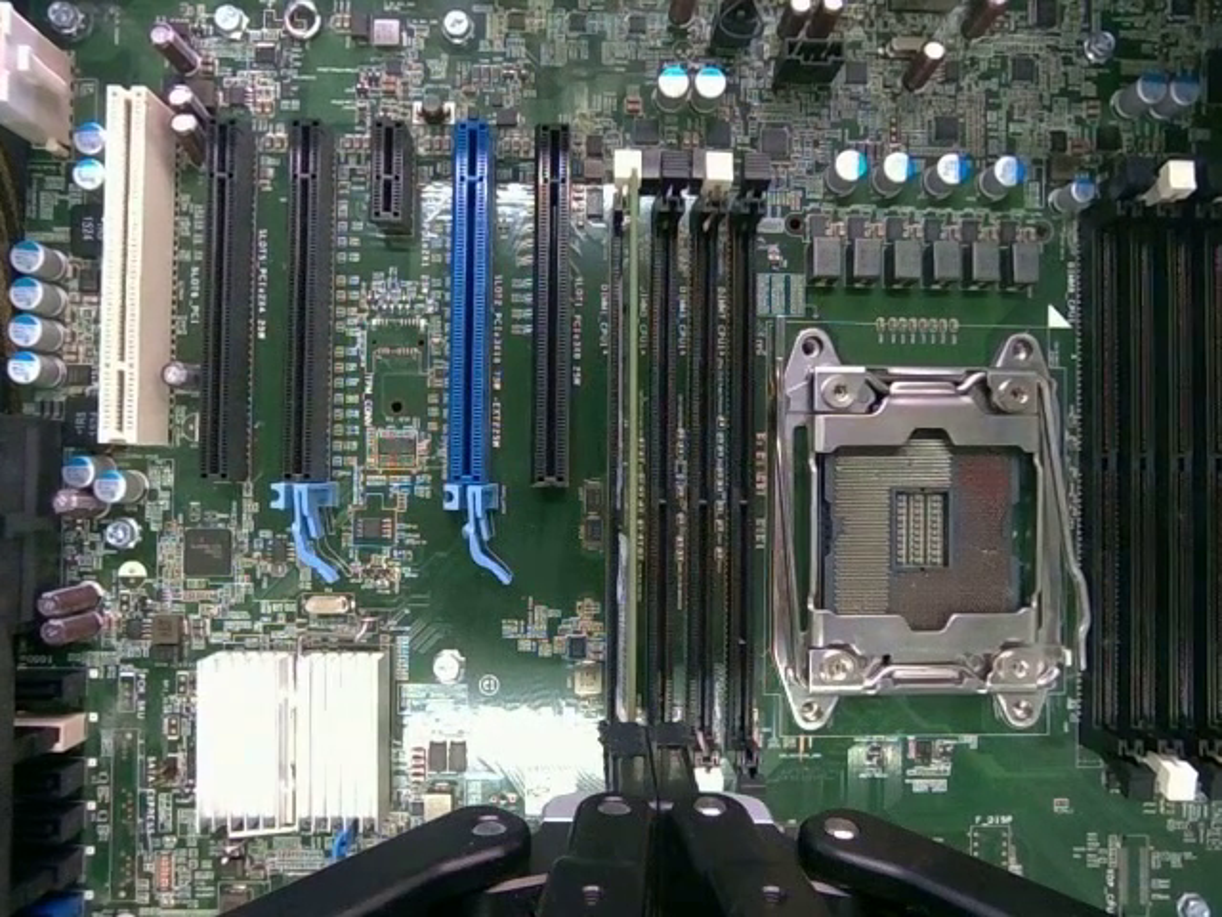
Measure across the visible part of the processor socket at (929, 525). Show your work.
Physical span ≈ 8.3 cm
Endpoints: (929, 369), (929, 692)
Apparent span = 692 - 369 = 323 px
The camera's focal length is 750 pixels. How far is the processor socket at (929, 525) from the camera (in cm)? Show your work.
Depth = focal length × physical span / apparent span = 750 × 8.3 / 323 = 19.3 cm
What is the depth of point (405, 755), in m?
0.19
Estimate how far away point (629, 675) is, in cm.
18.3
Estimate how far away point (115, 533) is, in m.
0.19
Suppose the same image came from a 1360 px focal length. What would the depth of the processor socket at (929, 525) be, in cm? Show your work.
Depth = focal length × physical span / apparent span = 1360 × 8.3 / 323 = 34.9 cm
